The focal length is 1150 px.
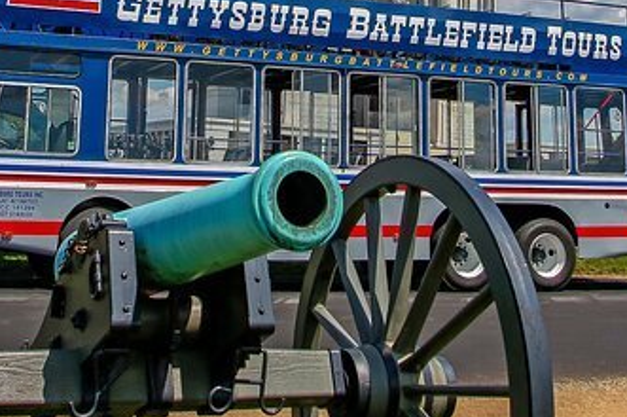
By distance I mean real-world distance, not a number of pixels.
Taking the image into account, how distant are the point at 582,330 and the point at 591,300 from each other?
11.3 ft

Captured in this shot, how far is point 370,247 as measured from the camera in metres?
3.88

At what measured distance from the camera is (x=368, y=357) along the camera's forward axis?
3.65 meters

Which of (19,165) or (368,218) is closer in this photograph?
(368,218)

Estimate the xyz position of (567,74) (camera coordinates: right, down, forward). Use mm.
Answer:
(3771, -1978, 16739)

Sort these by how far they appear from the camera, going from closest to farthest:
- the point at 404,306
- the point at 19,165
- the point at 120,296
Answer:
1. the point at 120,296
2. the point at 404,306
3. the point at 19,165

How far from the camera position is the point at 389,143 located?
15717 mm

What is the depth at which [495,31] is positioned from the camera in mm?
16393

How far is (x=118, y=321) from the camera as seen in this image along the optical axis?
10.4ft

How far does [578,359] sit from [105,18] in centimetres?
761

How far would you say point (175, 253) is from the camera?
3227 mm

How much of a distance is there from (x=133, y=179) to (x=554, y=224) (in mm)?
5844

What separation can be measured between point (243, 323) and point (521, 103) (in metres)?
13.7

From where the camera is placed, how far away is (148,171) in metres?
14.3

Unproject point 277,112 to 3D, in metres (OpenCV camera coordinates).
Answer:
(-0.48, -1.28, 15.27)

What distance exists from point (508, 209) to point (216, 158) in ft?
14.3

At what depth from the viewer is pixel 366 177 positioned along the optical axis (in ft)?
12.8

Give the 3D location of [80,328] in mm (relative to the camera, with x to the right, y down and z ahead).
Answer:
(-681, 349, 3459)

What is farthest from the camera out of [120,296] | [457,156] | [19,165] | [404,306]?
[457,156]

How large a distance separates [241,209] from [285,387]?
74 centimetres

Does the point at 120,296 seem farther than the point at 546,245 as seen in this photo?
No

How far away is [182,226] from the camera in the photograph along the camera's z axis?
3.21 meters
